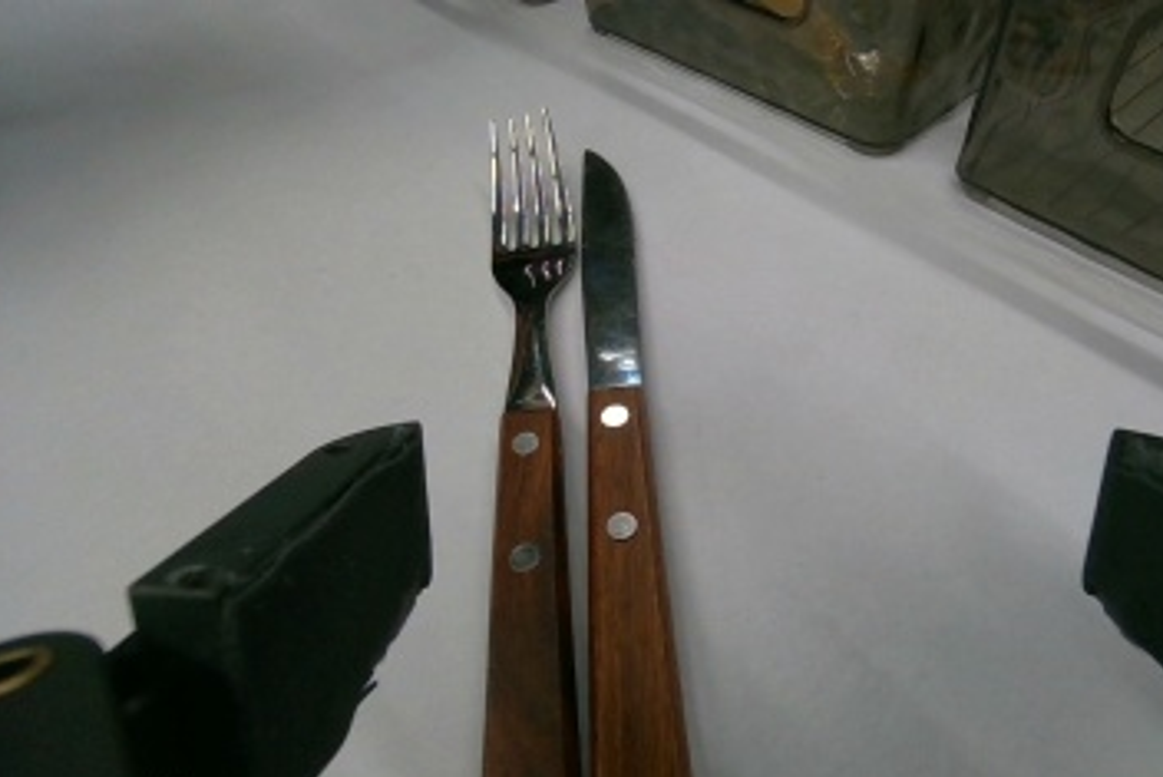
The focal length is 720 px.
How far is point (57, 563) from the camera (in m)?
0.150
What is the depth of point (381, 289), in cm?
19.9
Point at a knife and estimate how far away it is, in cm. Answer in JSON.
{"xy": [639, 699], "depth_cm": 11.7}
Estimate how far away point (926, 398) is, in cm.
16.5
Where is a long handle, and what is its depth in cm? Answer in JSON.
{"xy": [530, 695], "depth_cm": 11.9}
